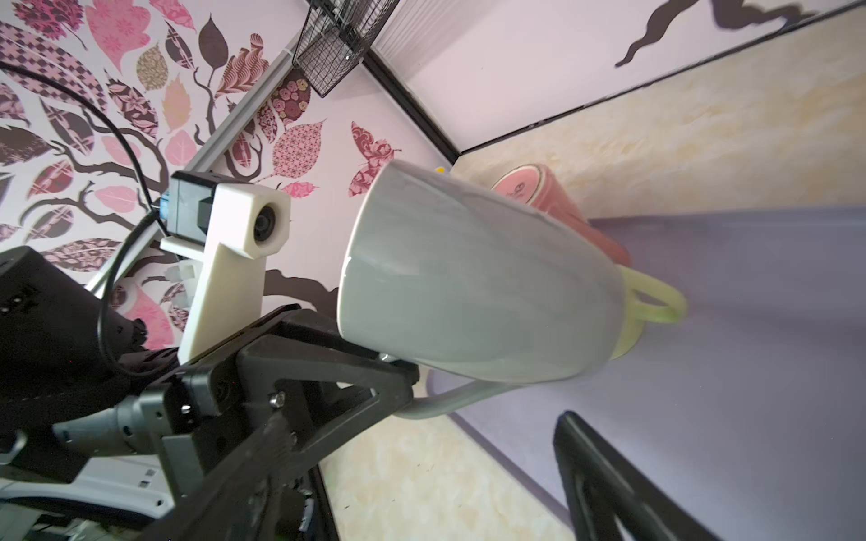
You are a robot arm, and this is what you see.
- The pink mug — left of the gripper or not? Yes or no?
- No.
- So how far away from us is the pink mug in this picture? Roughly is fine. Answer in a sentence.
- It's roughly 31 centimeters from the lens.
- Which direction, up or down in its own view, must the hand go to point right at the pink mug? Tell me briefly.
- Needs to go up.
